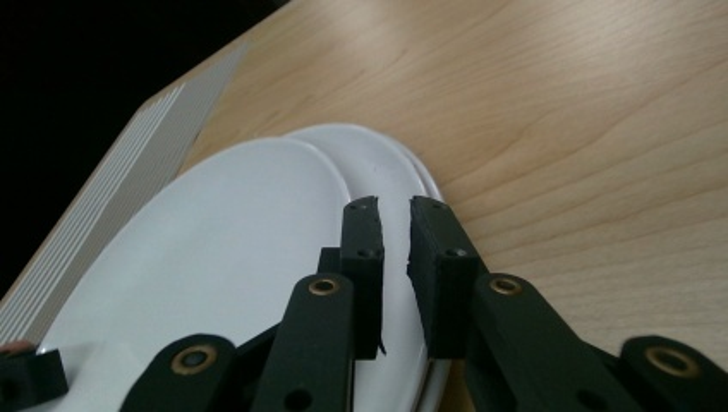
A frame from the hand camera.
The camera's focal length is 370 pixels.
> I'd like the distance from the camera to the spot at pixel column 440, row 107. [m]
0.191
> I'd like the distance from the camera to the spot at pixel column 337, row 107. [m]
0.252
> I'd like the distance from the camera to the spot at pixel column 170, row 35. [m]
1.411
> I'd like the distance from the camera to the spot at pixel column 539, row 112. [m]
0.153
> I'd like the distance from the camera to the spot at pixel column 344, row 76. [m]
0.272
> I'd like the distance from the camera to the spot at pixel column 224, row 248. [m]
0.186
